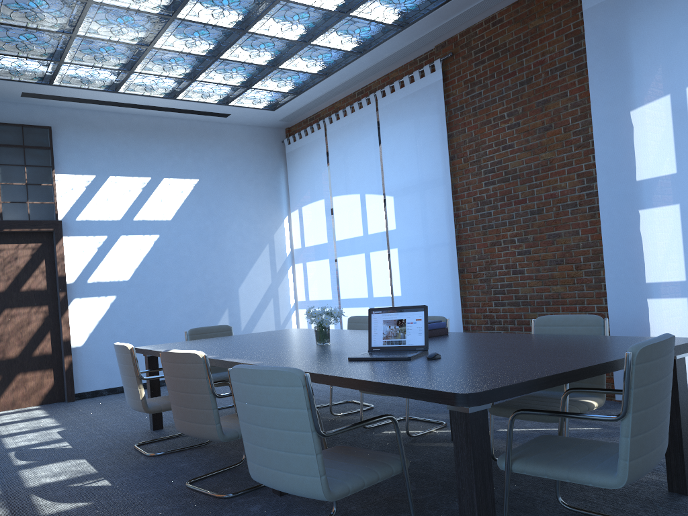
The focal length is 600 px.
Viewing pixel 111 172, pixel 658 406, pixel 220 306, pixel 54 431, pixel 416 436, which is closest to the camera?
pixel 658 406

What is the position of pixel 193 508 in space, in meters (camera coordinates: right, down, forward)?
(-0.89, 1.34, 3.51)

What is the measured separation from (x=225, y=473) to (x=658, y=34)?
481cm

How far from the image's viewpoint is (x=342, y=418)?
5.63 meters

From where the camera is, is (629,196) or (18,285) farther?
(18,285)

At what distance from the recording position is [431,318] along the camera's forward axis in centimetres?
520

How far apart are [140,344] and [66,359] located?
101 cm

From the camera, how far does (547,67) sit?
5.80 metres

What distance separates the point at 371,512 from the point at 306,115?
24.1 ft

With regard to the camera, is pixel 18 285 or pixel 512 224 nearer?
pixel 512 224

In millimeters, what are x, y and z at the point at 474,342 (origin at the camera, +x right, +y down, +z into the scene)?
(844, 393, 3866)

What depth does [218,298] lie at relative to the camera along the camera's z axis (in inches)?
365

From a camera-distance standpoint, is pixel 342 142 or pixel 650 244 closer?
pixel 650 244

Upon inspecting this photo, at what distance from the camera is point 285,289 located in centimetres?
996

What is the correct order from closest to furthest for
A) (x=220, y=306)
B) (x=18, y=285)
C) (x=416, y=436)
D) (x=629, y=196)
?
(x=416, y=436), (x=629, y=196), (x=18, y=285), (x=220, y=306)

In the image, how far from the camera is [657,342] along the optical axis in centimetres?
238

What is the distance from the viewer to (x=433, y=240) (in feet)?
23.5

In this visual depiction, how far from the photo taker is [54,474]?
4.49 m

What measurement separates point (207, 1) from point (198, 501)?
14.6 feet

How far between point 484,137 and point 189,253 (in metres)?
4.79

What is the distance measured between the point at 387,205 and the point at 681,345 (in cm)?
516

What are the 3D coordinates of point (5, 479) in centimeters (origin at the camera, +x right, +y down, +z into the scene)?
(-254, 148, 447)

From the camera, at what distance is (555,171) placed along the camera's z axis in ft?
19.0
